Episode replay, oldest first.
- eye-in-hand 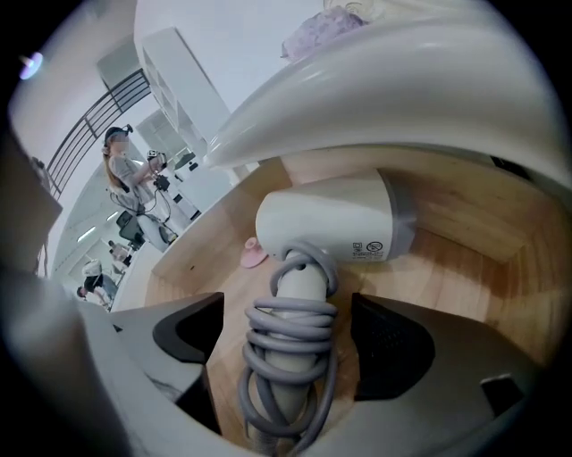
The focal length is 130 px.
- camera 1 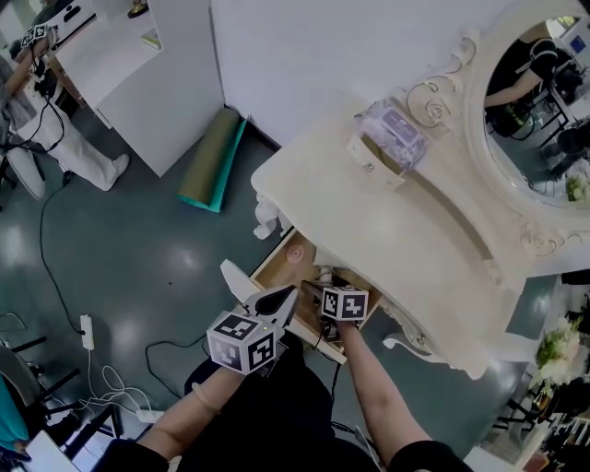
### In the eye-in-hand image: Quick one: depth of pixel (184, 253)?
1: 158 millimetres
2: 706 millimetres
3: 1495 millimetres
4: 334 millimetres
1

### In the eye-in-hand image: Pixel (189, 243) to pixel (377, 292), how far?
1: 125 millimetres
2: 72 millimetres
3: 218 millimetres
3

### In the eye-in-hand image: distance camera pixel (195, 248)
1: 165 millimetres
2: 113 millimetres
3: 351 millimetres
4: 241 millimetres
1

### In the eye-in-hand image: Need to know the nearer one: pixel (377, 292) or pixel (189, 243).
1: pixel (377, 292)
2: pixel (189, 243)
1

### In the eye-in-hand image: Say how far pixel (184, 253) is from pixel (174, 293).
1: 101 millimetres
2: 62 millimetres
2

